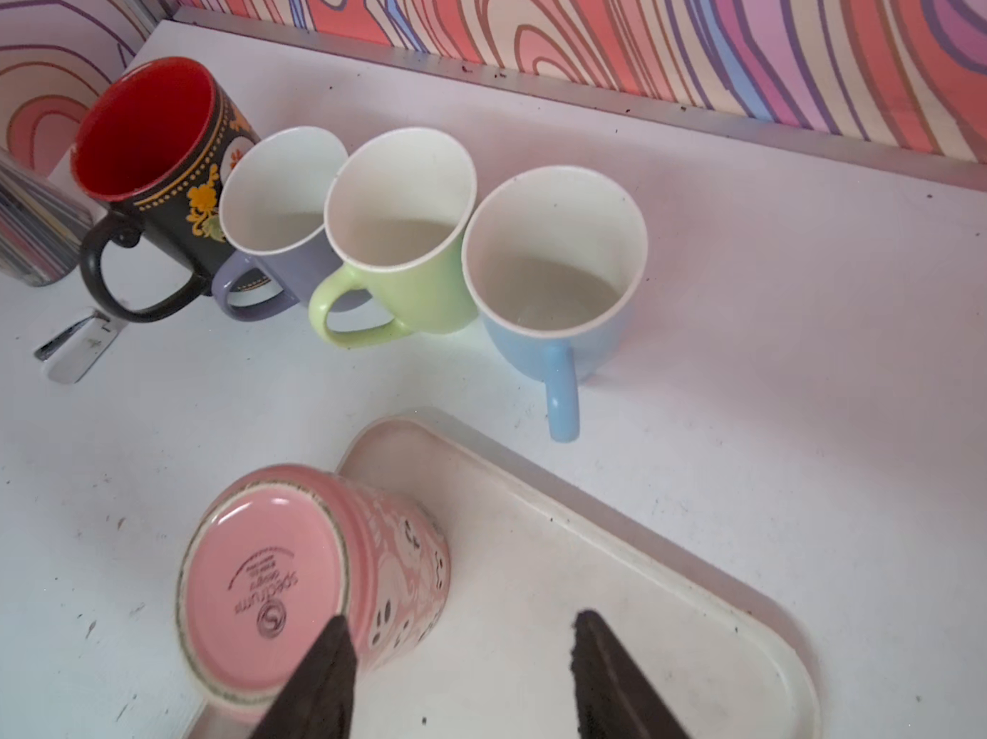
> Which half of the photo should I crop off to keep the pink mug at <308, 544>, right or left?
right
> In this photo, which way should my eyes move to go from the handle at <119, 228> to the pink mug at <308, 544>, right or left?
right
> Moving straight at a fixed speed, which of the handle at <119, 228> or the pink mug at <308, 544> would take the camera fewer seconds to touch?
the pink mug
